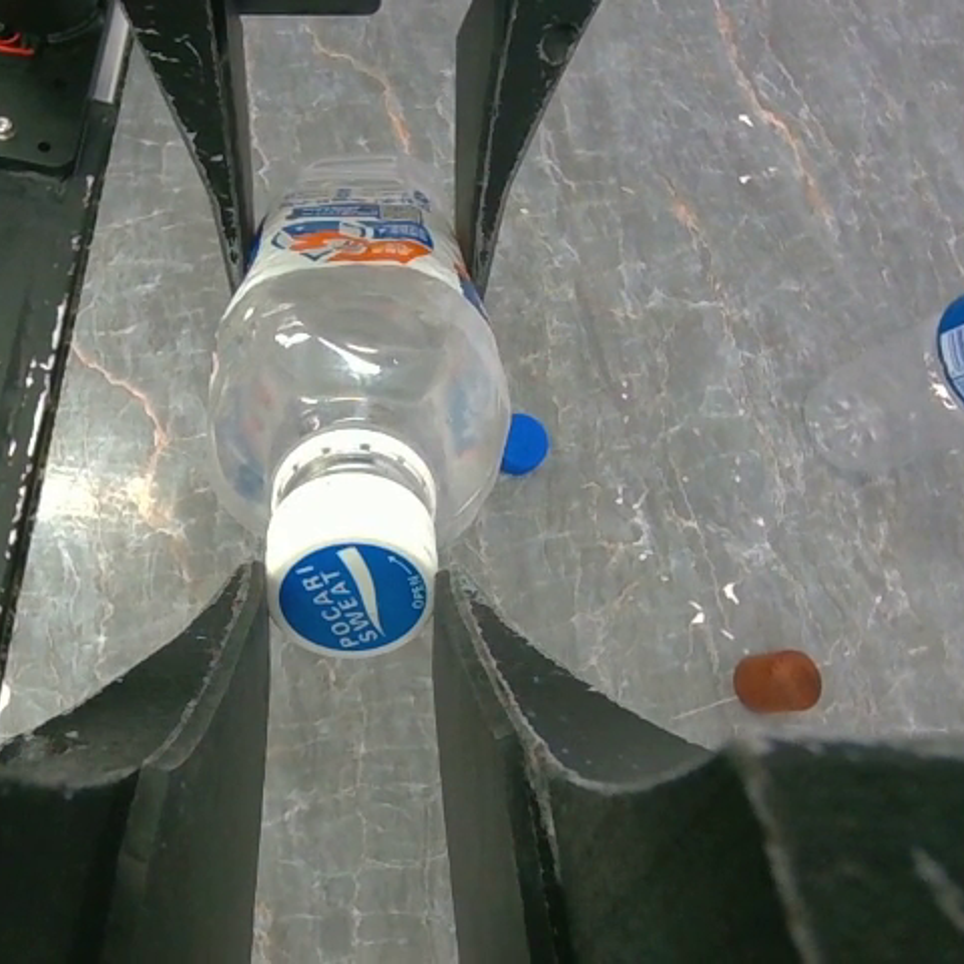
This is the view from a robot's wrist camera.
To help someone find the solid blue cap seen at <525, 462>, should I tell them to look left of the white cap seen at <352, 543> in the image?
no
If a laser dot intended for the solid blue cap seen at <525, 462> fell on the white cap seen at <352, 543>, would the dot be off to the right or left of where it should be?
left
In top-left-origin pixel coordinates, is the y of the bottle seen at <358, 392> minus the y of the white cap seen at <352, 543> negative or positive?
negative
